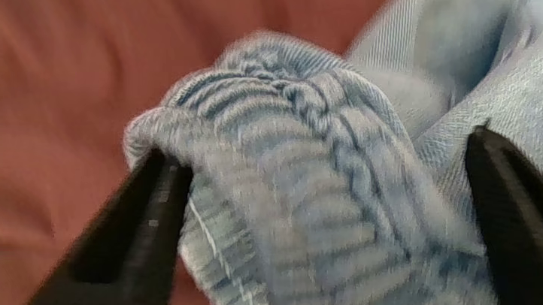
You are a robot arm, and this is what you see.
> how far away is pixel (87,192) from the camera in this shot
0.176 meters
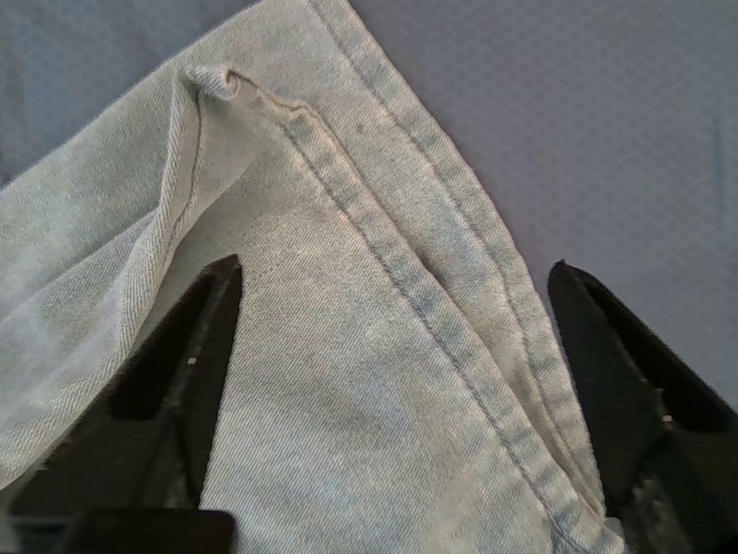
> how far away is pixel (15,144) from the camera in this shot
0.216 meters
